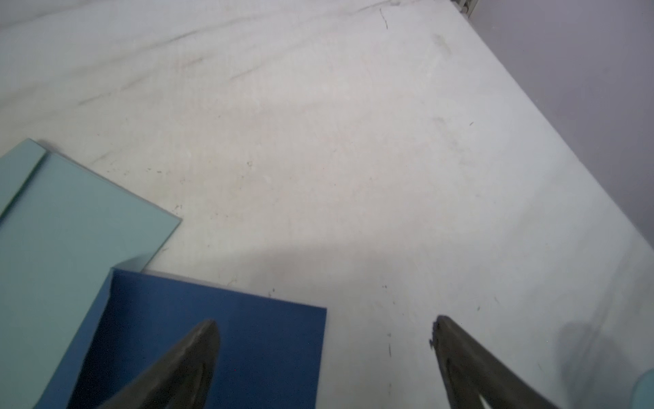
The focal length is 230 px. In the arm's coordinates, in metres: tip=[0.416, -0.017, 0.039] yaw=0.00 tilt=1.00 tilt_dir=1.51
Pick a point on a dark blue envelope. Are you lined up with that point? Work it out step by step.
Dark blue envelope: pixel (264, 336)
Where the gripper would land, going straight down: (320, 332)
Gap right in the image ≈ -0.026 m
Gap up in the image ≈ -0.002 m
Image right, in the arm's axes = (cos(yaw), sin(yaw)) = (cos(0.00), sin(0.00)) = (1.000, 0.000)
Image up, in the arm's axes = (-sin(yaw), cos(yaw)) = (0.000, 1.000)
Move = gap right * image right + gap up * image up = -0.026 * (1.000, 0.000) + (-0.002) * (0.000, 1.000) = (-0.026, -0.002) m
New position = tip + move = (0.416, -0.017) + (-0.026, -0.002) = (0.390, -0.019) m
Distance to move = sqrt((-0.026)^2 + (-0.002)^2) = 0.026 m
Lined up (within 0.02 m)? 0.026 >= 0.02, so no
